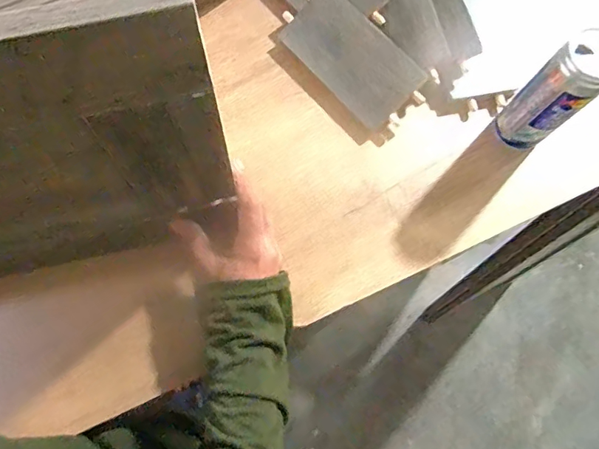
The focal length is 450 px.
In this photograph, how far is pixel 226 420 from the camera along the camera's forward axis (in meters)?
0.36

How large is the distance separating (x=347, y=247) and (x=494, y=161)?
0.605 ft

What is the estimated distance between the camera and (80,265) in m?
0.45

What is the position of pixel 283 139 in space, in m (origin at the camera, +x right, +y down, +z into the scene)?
(-0.017, -0.093, 0.495)

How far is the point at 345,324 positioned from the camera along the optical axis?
136.8 cm

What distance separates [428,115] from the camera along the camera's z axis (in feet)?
1.66

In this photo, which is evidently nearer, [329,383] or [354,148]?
[354,148]

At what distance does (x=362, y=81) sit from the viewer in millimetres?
496

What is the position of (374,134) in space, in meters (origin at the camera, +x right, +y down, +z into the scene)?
(0.081, -0.097, 0.497)

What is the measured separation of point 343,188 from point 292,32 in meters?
0.19

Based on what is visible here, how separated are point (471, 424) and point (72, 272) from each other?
1.22 meters

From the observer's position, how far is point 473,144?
1.639 ft

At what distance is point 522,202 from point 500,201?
0.070 ft

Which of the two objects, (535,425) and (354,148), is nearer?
(354,148)

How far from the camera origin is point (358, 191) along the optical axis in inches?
19.03

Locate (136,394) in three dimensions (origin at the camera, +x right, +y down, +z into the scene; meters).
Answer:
(-0.154, 0.160, 0.415)

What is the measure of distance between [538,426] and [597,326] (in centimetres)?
35.8

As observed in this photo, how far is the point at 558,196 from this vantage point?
0.49 metres

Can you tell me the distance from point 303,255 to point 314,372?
94.6 cm

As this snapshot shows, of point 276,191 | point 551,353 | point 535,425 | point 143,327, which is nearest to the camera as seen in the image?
point 143,327

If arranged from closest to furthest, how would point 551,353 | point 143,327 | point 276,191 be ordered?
point 143,327 < point 276,191 < point 551,353

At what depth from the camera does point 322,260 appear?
0.46 metres

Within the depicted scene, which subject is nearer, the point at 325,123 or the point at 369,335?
the point at 325,123
